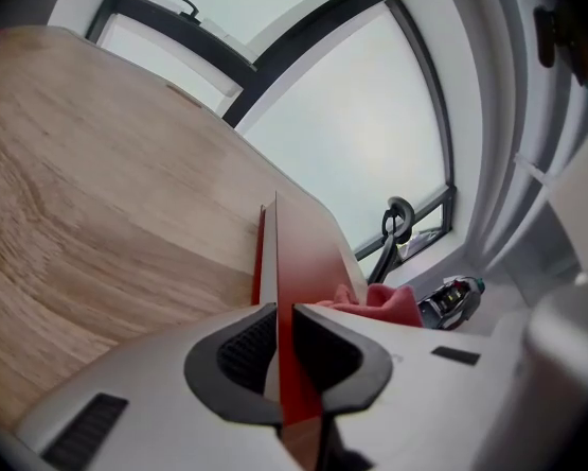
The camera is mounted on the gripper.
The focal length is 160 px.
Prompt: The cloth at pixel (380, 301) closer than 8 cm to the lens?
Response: no

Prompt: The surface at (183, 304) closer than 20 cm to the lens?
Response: yes

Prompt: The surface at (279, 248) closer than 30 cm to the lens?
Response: yes

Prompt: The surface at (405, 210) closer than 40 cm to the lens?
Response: no

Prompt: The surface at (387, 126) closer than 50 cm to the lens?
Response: no

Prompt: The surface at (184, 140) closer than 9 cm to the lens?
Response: no

